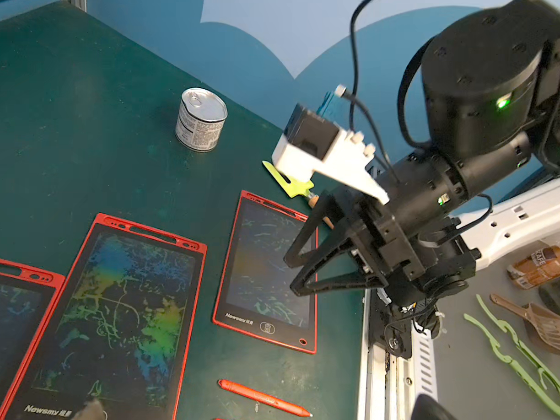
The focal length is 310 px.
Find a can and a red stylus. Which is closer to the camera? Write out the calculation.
Can: at (201, 107), depth ≈ 47.6 cm
Red stylus: at (228, 385), depth ≈ 33.6 cm
Comparison: 33.6 < 47.6
Closer: red stylus
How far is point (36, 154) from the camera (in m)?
0.394
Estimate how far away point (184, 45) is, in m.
0.609
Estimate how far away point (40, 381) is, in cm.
27.8
